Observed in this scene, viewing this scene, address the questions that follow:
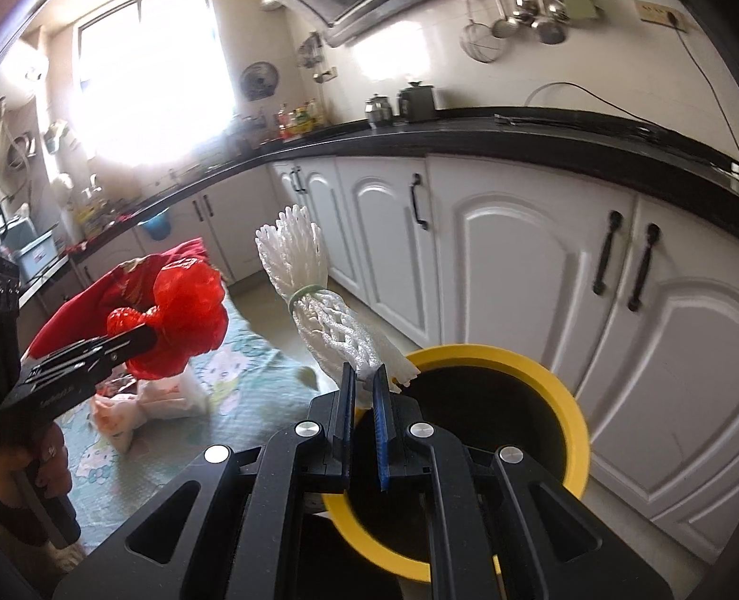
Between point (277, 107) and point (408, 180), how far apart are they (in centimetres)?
173.7

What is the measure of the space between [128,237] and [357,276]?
1249 mm

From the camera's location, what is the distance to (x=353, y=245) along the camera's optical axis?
39.53 inches

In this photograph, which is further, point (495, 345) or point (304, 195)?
point (304, 195)

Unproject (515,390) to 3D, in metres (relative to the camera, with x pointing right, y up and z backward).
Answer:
(0.178, -0.110, -0.309)

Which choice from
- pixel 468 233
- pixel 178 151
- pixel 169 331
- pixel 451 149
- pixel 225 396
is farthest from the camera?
pixel 178 151

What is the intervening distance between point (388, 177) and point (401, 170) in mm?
55

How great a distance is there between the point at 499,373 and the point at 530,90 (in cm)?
90.2

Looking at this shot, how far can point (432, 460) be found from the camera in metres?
0.066

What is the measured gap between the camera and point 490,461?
0.069 m

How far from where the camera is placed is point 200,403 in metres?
0.259

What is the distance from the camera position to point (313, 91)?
1.657m

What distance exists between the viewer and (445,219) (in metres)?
0.558

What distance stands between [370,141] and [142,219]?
1305 mm

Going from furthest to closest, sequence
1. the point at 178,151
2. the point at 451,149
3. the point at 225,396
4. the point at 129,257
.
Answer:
1. the point at 178,151
2. the point at 129,257
3. the point at 451,149
4. the point at 225,396

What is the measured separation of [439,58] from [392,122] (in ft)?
1.183

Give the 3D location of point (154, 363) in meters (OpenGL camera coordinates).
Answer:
(-0.158, -0.047, -0.167)

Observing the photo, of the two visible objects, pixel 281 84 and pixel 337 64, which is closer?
pixel 337 64

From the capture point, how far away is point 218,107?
1.497 meters

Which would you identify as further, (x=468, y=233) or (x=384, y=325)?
(x=384, y=325)

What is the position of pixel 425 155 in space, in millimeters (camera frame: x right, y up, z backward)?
(110, 280, -506)

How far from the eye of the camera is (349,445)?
0.076 m

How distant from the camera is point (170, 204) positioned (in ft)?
3.938
